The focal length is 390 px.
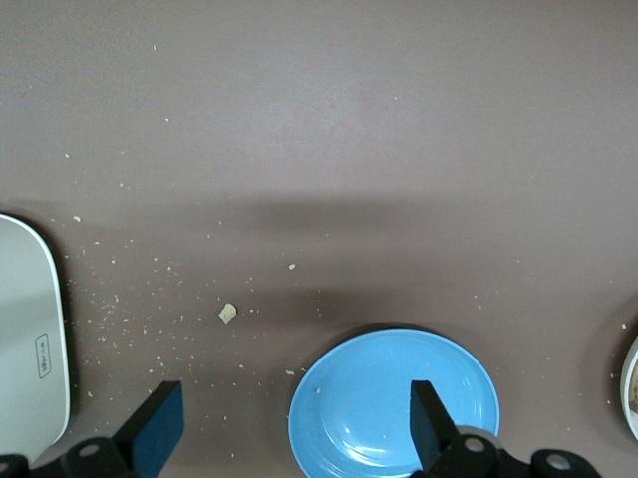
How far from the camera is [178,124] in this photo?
1.064 feet

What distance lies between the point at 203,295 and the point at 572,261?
341 mm

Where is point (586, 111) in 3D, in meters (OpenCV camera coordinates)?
(0.224, -0.112, 0.324)

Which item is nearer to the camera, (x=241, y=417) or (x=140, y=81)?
(x=140, y=81)

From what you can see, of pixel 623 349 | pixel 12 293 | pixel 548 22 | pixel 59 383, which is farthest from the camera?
pixel 623 349

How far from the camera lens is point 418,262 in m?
0.352

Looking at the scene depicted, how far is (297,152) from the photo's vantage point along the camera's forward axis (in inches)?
13.00

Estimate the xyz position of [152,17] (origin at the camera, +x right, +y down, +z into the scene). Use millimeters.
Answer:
(-136, -181, 306)

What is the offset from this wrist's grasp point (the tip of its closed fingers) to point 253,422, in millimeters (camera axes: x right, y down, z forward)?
(-59, 118, 221)

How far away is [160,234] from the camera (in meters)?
0.344

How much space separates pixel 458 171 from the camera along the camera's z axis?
0.334 m

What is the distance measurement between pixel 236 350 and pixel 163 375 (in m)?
0.077

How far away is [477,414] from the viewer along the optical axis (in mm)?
373

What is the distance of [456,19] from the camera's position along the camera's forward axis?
1.012 feet

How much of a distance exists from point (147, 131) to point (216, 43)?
0.094m

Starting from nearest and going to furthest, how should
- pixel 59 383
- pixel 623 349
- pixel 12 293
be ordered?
pixel 12 293, pixel 59 383, pixel 623 349

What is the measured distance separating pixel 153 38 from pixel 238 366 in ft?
0.977

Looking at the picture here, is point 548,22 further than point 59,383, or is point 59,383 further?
point 59,383

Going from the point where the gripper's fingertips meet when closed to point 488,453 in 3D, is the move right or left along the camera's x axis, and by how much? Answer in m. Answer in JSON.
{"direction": "right", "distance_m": 0.054}

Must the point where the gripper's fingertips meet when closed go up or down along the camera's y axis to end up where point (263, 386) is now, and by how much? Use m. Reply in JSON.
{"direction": "down", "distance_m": 0.078}

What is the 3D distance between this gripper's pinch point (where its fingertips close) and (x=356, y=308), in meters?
0.201

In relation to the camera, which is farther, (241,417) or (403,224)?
(241,417)

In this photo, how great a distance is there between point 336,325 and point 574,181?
24.8 cm

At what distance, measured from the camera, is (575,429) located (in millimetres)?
390

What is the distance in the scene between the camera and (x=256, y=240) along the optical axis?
1.136 feet

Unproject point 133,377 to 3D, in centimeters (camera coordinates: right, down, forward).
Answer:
(-18.4, 13.1, 37.3)

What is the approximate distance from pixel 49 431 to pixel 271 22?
15.81 inches
